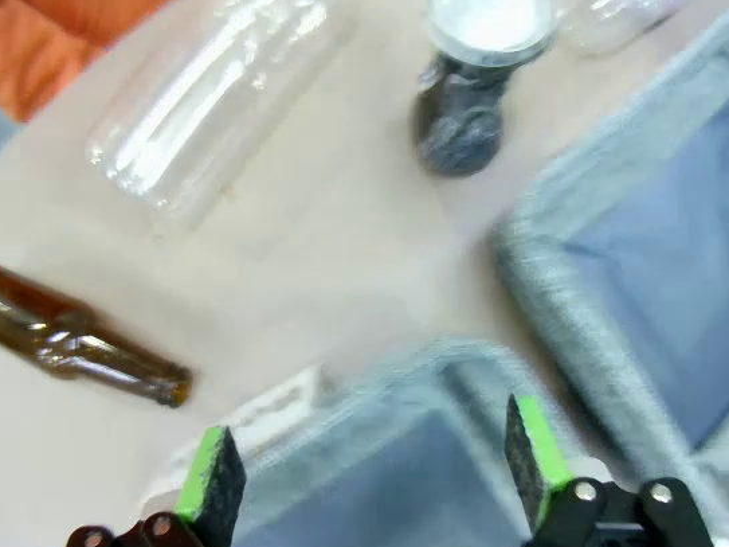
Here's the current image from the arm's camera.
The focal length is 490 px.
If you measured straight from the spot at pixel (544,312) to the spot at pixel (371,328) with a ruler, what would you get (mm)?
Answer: approx. 109 millimeters
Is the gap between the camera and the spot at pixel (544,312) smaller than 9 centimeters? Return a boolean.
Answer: false
